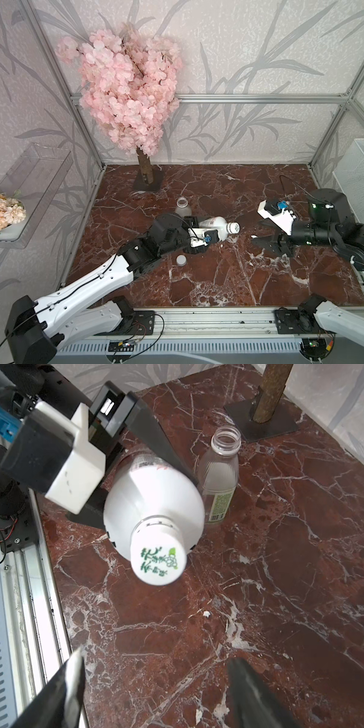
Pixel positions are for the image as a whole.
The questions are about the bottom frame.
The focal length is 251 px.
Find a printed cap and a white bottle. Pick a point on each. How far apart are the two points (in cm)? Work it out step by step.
Printed cap: at (157, 561), depth ≈ 13.0 cm
White bottle: at (152, 497), depth ≈ 16.0 cm
Difference in the image plane ≈ 3.4 cm
Depth difference = 16.0 - 13.0 = 3.0 cm
Straight-line distance = sqrt(difference in the image plane^2 + depth difference^2) = sqrt(3.4^2 + 3.0^2) = 4.5 cm
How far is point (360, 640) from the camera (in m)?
0.40
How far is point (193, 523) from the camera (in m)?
0.17
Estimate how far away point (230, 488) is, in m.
0.40
